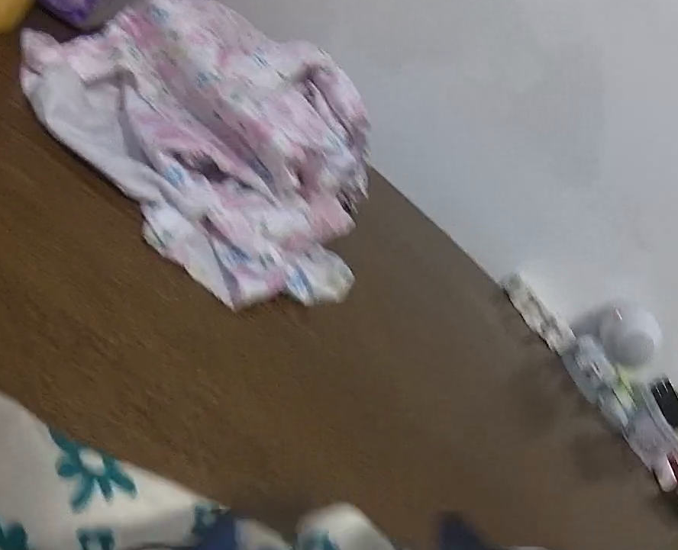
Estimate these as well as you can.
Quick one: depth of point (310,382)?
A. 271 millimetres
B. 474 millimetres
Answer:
A
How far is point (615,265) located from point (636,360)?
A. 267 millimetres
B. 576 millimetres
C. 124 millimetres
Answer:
C
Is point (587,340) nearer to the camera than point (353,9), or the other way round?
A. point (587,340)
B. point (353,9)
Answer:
B
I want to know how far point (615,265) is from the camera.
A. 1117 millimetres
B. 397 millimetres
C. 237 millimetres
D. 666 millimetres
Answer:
D
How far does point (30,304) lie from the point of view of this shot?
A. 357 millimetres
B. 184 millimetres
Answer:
B
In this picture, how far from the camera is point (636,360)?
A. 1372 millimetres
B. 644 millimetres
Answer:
B
